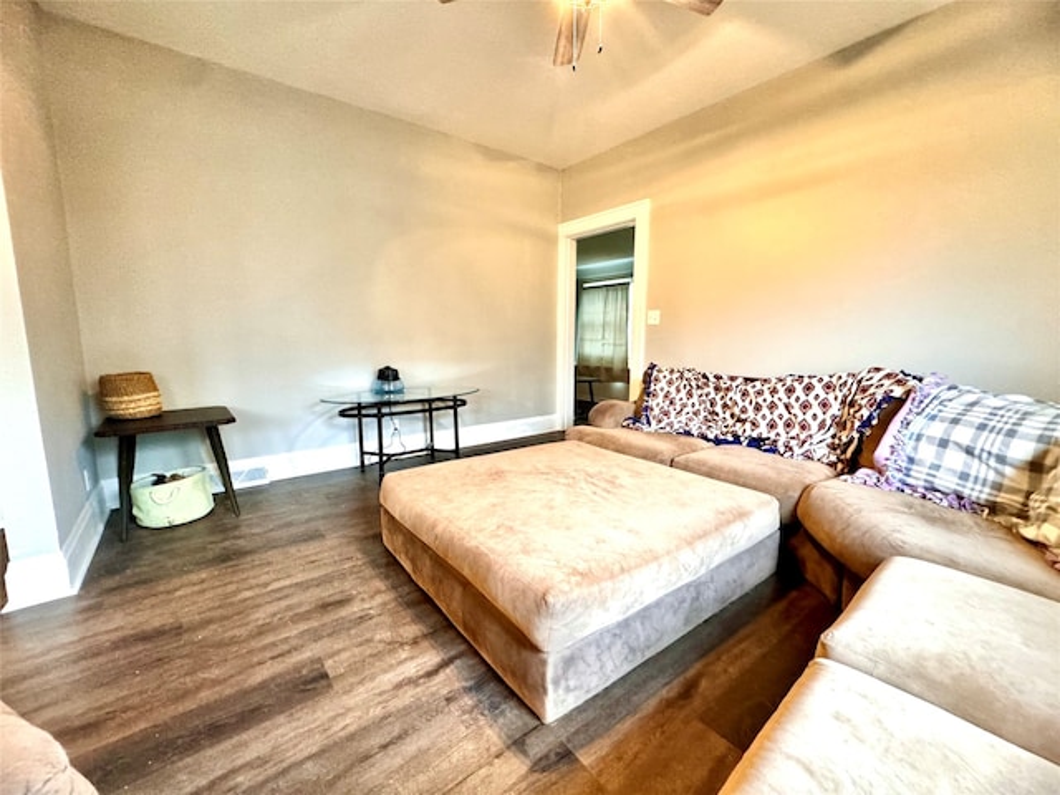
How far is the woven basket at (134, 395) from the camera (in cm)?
237.1
